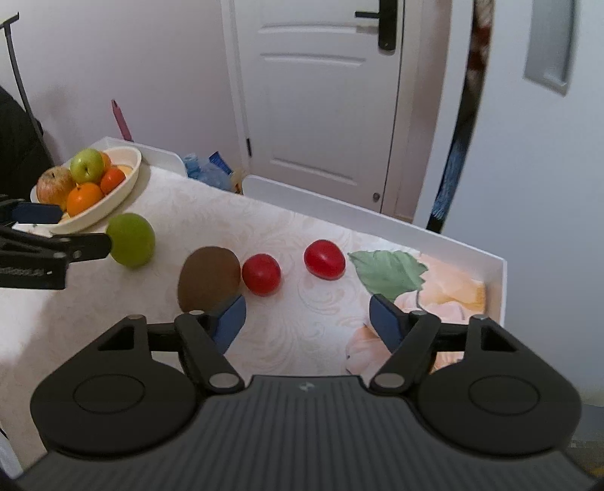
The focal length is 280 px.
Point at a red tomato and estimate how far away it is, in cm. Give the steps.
Position in the image: (324, 258)
Opposite edges: (312, 242), (336, 279)
Size in pixels = √((336 - 312)² + (279 - 242)²) = 44 px
Actual size ≈ 3.6 cm
Distance from the camera = focal length · actual size / size in pixels = 280 · 3.6 / 44 = 22.9 cm
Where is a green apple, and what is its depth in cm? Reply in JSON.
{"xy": [131, 232], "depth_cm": 22.6}
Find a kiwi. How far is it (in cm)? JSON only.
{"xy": [210, 273], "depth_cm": 20.3}
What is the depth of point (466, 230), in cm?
28.1
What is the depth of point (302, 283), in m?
0.236
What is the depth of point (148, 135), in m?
0.971
